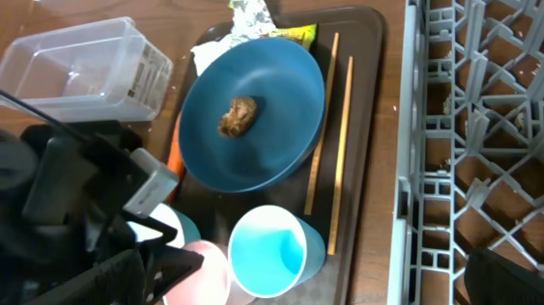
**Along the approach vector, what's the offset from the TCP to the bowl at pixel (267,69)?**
36.1 cm

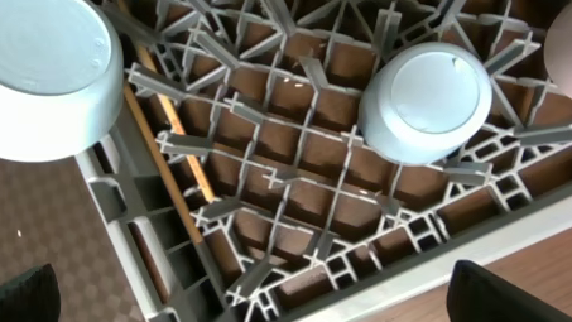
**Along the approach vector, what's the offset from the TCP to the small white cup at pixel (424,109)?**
13.1 cm

